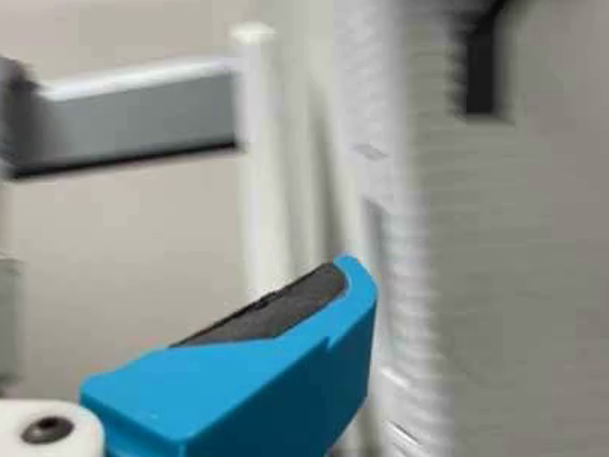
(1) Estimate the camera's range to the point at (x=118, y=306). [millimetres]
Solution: 837 millimetres
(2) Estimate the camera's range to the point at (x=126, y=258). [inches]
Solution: 32.9 inches
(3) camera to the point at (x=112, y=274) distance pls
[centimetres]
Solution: 83.8 centimetres
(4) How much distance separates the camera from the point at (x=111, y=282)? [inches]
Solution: 33.0 inches
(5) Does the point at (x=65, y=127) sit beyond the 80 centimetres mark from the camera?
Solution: No
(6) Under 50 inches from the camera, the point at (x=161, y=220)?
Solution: Yes
